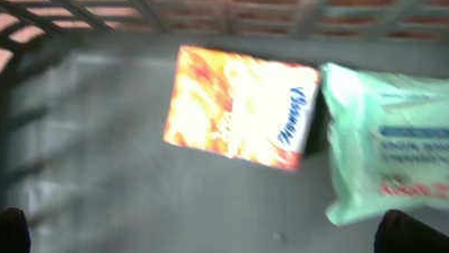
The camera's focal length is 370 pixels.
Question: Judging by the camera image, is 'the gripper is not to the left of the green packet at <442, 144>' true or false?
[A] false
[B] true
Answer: A

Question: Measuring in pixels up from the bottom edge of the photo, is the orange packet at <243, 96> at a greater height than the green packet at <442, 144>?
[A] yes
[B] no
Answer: A

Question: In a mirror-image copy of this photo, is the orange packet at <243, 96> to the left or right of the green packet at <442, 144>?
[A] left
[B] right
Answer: B

